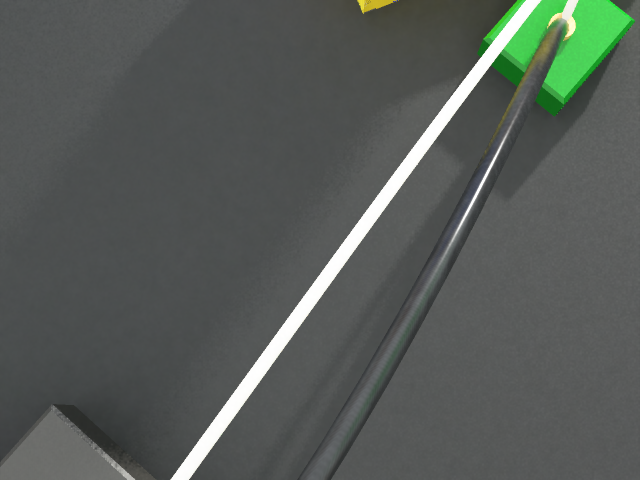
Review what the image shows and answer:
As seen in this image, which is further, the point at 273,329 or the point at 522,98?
the point at 273,329

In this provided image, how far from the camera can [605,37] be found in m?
0.528

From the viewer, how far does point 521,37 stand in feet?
1.731

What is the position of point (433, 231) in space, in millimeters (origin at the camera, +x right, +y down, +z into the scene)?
(57, -4, 538)

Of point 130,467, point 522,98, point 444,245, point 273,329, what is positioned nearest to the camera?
point 444,245

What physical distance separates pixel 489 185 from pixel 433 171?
0.150 meters

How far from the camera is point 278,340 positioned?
1.141 ft

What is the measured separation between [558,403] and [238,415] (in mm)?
157

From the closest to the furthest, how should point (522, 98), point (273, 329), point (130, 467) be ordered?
point (522, 98) < point (130, 467) < point (273, 329)

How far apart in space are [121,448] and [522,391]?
7.78 inches

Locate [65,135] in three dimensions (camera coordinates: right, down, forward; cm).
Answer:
(-13.0, -5.3, 54.6)

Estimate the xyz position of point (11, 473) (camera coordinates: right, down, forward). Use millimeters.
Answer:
(-137, 103, 472)

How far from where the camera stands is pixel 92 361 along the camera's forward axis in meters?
0.527

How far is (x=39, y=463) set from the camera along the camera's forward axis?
0.473m

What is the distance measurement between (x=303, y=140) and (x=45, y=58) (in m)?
0.141

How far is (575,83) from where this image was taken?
0.524 m

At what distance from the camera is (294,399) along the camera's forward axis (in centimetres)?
52.4

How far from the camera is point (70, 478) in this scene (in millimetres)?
472

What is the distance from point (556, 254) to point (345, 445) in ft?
0.774

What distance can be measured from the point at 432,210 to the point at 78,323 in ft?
0.610

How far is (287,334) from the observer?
0.349 meters

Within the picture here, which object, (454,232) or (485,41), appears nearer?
(454,232)

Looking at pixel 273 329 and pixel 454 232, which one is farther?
pixel 273 329
